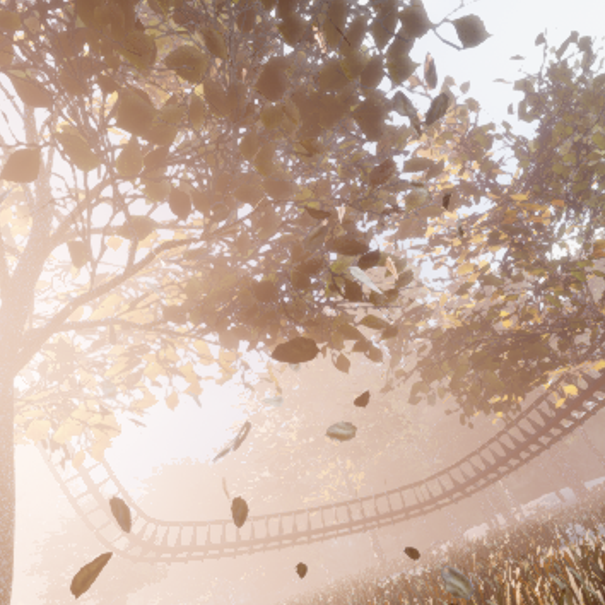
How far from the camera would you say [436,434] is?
7572 centimetres

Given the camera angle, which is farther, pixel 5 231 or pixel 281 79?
pixel 5 231

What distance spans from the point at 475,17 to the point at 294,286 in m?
3.84

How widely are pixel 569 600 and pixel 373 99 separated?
30.8 ft

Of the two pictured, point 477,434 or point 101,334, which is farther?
point 477,434

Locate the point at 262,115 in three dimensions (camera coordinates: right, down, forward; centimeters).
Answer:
(-39, -181, 597)

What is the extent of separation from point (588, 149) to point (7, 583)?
803 inches

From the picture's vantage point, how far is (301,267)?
799 cm

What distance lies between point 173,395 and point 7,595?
6.03m

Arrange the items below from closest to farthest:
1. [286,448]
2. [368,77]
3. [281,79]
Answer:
[281,79], [368,77], [286,448]

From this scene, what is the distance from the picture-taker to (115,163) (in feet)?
20.5

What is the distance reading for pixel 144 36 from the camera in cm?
510

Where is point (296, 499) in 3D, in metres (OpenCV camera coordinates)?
(-0.58, 20.70, 54.17)

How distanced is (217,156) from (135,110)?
1.41 meters

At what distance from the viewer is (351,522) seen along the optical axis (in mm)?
31772

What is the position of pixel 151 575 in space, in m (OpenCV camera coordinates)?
(-10.52, 19.01, 35.57)

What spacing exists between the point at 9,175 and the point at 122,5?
169cm

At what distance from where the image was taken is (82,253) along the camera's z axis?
6.36 meters

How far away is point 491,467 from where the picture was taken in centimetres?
2963

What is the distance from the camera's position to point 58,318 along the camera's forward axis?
6.60 m

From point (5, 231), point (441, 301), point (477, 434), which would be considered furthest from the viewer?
point (477, 434)

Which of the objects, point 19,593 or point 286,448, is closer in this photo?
point 286,448

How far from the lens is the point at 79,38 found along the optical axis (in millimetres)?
6140
